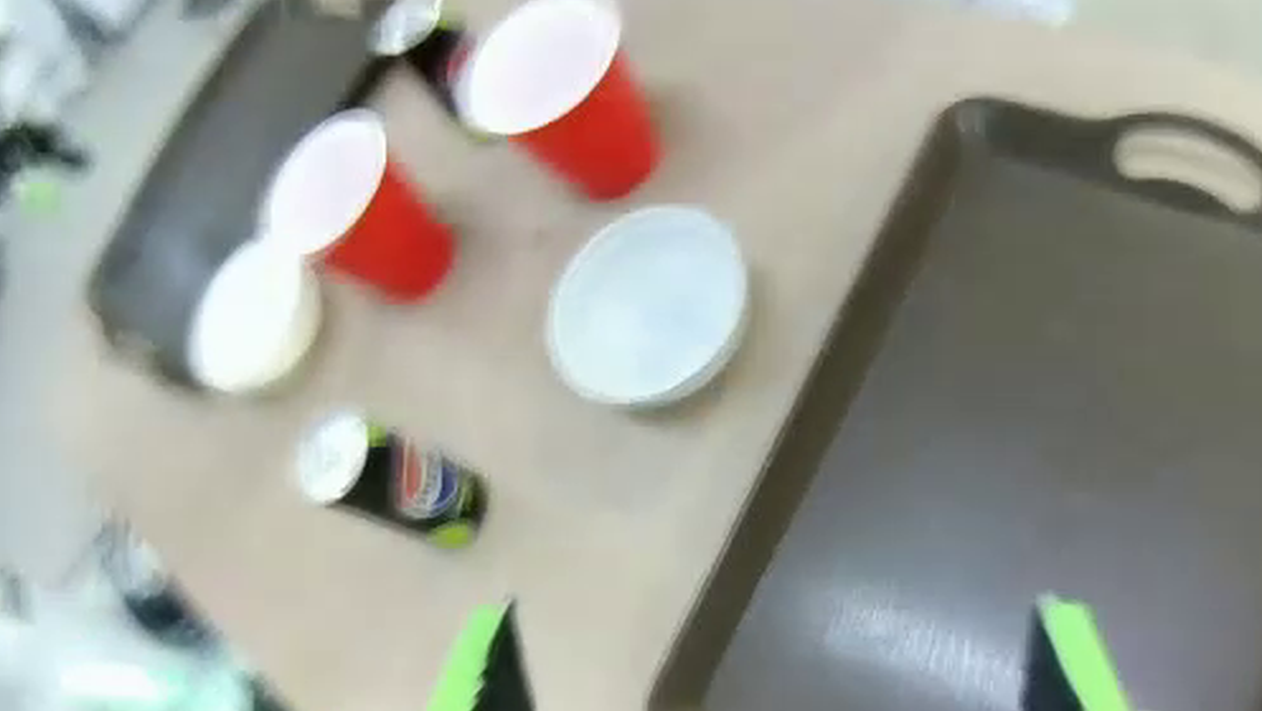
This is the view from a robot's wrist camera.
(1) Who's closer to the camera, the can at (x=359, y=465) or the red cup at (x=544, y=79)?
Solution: The can
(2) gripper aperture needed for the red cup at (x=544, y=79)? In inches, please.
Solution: Approximately 3.7 in
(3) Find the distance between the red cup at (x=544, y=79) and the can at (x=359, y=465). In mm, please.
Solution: Approximately 238 mm
